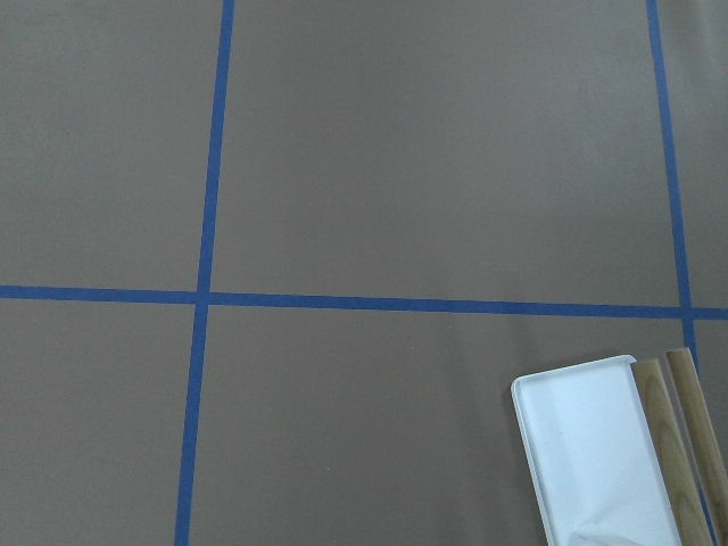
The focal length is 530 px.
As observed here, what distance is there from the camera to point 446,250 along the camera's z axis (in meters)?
0.438

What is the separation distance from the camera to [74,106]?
438mm

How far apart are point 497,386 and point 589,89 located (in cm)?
28.2

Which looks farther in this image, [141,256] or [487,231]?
[487,231]

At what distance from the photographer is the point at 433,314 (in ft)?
1.397

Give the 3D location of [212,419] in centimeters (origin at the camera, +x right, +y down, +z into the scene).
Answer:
(-11.4, 10.7, 39.6)

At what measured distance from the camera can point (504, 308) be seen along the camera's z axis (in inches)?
16.97

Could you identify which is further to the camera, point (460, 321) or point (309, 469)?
point (460, 321)

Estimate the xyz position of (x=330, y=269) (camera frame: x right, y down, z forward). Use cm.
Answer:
(-2.8, -0.6, 42.7)

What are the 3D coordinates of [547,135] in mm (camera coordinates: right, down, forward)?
(161, -124, 467)

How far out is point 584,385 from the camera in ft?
1.383

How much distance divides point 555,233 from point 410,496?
244 millimetres

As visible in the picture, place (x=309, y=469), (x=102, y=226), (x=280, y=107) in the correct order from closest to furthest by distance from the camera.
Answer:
(x=309, y=469)
(x=102, y=226)
(x=280, y=107)

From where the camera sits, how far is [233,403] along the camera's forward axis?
0.400m

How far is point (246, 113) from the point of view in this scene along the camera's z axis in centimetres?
44.9

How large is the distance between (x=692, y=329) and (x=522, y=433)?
0.567 ft

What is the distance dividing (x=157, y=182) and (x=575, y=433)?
388 mm

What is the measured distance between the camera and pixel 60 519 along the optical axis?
374mm

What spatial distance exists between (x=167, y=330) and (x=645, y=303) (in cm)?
38.8

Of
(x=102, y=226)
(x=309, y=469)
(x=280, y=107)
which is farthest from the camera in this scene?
(x=280, y=107)

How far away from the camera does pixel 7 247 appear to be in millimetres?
410

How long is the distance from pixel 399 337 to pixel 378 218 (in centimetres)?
9.9
